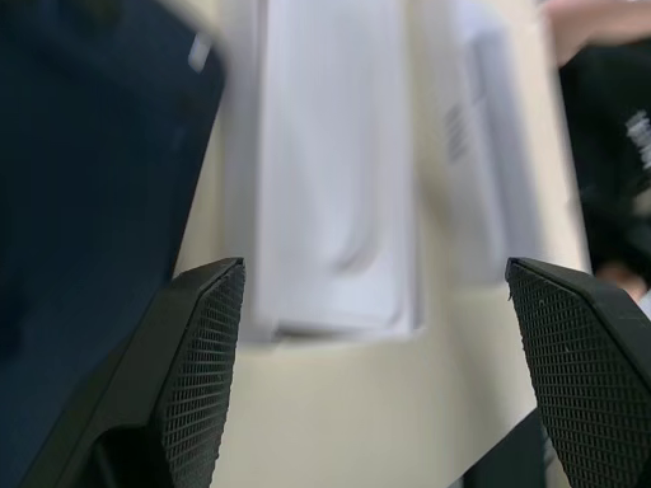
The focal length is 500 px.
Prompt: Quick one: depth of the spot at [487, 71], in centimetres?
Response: ~33.9 centimetres

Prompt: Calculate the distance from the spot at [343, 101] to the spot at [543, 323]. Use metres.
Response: ~0.148 metres

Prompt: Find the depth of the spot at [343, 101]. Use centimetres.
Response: ~21.1 centimetres

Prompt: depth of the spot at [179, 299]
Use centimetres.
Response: ~7.6 centimetres

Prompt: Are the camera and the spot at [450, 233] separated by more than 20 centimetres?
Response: yep

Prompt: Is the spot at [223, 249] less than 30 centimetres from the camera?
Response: yep

